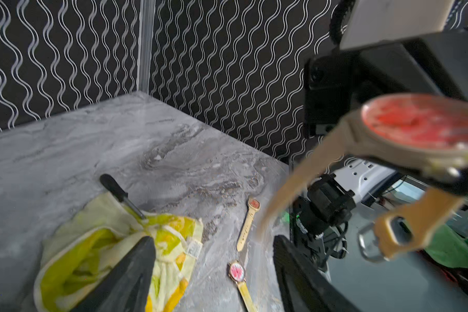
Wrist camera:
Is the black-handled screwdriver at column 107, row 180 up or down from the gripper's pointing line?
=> down
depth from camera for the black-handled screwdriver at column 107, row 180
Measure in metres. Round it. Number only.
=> 0.38
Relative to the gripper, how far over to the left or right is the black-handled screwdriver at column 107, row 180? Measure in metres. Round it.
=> 0.24 to the left
